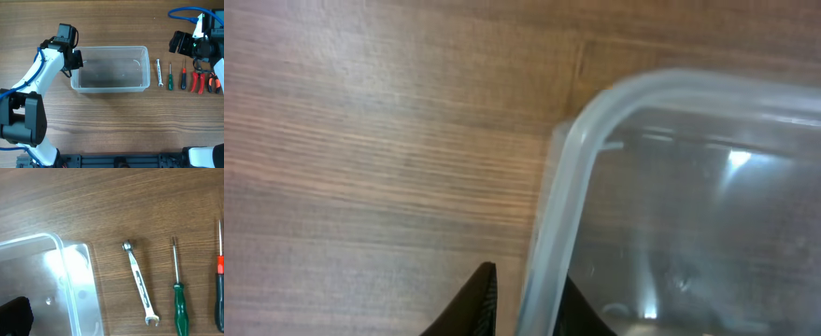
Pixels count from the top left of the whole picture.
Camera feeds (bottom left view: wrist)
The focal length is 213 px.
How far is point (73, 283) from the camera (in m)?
0.34
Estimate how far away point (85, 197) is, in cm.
34.2
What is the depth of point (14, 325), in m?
0.08
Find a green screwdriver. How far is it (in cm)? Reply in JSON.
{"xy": [179, 306], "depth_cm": 28.5}
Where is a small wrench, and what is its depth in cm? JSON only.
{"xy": [140, 282], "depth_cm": 29.7}
